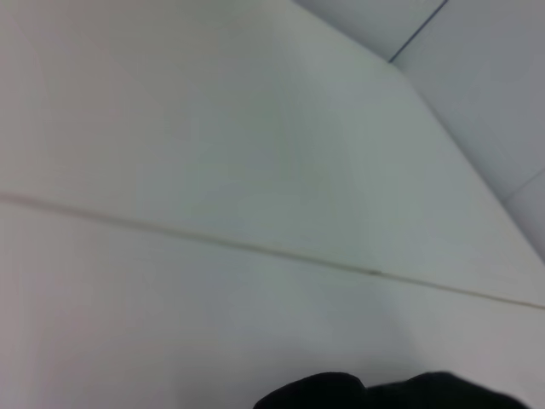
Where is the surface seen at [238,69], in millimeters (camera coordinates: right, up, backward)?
(-29, 143, -536)

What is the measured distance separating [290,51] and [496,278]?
1.235 feet

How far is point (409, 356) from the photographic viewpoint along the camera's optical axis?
15.33 inches

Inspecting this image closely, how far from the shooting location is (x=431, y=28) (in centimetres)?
98.6

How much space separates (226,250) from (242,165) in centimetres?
10.1

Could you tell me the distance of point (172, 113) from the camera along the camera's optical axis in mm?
403

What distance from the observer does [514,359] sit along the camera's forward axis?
49.6 centimetres

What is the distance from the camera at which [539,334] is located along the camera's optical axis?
1.887 ft

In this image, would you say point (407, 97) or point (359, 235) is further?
point (407, 97)

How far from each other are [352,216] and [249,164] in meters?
0.12

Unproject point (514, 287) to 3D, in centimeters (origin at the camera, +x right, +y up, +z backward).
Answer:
(29.6, -9.6, -62.5)

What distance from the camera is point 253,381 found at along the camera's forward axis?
0.28 metres

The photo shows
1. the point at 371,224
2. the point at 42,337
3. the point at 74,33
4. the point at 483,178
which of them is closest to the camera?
the point at 42,337

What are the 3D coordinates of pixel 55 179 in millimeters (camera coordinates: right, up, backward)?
(-116, 15, -287)

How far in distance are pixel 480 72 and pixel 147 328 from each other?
32.43 inches

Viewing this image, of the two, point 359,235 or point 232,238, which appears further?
point 359,235

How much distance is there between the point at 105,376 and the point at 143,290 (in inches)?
2.13

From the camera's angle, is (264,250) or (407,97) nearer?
(264,250)

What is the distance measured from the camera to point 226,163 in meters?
0.41

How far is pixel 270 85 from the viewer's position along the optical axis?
22.13 inches

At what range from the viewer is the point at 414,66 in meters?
1.00

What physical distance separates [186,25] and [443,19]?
626 millimetres

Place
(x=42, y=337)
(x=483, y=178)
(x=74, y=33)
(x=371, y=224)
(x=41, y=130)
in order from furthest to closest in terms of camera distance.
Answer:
1. (x=483, y=178)
2. (x=371, y=224)
3. (x=74, y=33)
4. (x=41, y=130)
5. (x=42, y=337)
